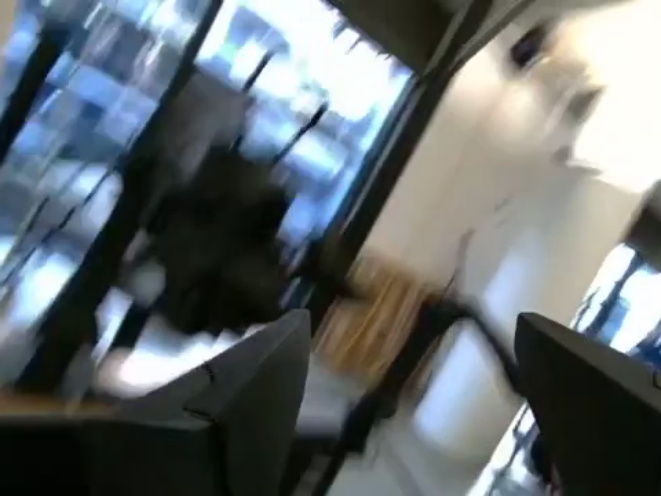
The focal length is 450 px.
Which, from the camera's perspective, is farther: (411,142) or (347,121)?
(347,121)

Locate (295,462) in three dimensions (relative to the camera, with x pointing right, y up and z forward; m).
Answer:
(-0.072, -0.449, 0.936)

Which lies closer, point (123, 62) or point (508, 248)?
point (123, 62)

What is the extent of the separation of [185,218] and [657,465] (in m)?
0.404

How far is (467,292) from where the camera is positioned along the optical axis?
390.5 centimetres

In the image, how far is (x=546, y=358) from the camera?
86mm

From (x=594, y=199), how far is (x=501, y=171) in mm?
763

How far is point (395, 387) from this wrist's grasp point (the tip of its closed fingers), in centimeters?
93.6

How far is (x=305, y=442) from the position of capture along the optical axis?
3.104ft

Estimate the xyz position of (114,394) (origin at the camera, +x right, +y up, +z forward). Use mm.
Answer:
(-369, -253, 797)

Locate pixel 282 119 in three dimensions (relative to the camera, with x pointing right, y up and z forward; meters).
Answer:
(-0.367, 1.022, 3.592)

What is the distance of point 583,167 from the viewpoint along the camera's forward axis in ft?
11.150

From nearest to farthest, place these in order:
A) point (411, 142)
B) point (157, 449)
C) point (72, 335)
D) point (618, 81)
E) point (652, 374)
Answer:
1. point (157, 449)
2. point (652, 374)
3. point (72, 335)
4. point (411, 142)
5. point (618, 81)

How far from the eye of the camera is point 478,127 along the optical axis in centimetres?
360.7

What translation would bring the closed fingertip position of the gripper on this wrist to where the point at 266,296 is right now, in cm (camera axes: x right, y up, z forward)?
(-6.5, -1.5, 22.0)

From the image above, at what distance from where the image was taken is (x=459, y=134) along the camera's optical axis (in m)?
3.616

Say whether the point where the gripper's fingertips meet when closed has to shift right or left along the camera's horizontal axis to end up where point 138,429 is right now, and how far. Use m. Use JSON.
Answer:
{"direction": "left", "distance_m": 0.038}

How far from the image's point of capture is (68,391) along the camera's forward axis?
2.475ft

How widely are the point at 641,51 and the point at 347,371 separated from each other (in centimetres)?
331.6

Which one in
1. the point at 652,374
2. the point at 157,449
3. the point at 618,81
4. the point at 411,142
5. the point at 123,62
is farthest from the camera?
the point at 618,81

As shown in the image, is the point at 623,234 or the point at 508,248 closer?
the point at 623,234

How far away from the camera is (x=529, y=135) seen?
11.971ft

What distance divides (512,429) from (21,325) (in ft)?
11.602

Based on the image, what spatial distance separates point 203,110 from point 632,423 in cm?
129.9

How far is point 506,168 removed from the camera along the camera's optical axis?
3.697 metres

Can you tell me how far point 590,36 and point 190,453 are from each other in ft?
12.255

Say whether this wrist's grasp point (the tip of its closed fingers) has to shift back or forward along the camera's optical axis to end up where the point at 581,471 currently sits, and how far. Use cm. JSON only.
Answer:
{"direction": "back", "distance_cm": 3.4}
